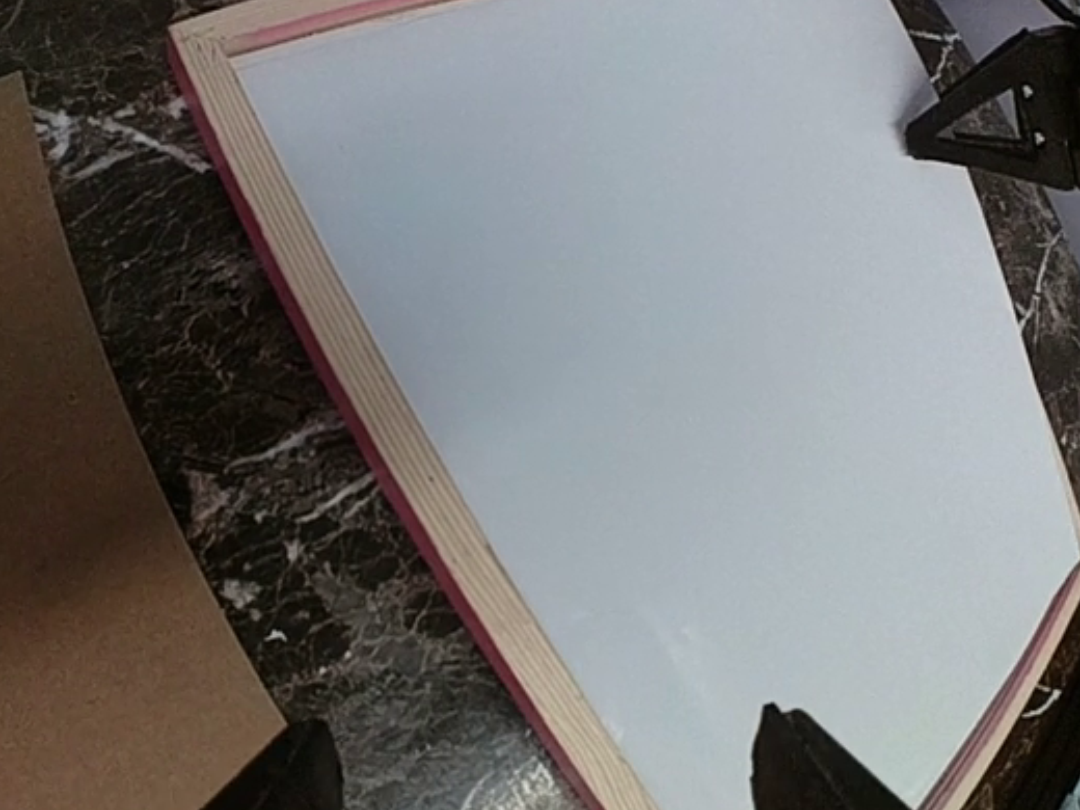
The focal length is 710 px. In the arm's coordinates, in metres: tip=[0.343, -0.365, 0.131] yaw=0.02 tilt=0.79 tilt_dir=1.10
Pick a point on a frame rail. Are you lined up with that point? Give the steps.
Frame rail: at (347, 325)
Going straight down, the gripper lands at: (378, 660)
Offset right in the image ≈ -0.014 m
Offset up in the image ≈ 0.092 m
Image right, in the arm's axes = (cos(yaw), sin(yaw)) = (cos(0.02), sin(0.02)) = (1.000, 0.020)
Image up, in the arm's axes = (-sin(yaw), cos(yaw)) = (-0.020, 1.000)
Move = offset right × image right + offset up × image up = -0.014 × (1.000, 0.020) + 0.092 × (-0.020, 1.000) = (-0.016, 0.092) m
Target = tip + move = (0.343, -0.365) + (-0.016, 0.092) = (0.327, -0.273) m
Length of the move = √((-0.016)² + 0.092²) = 0.093 m
Lined up (within 0.02 m)? 0.093 ≥ 0.02, so no
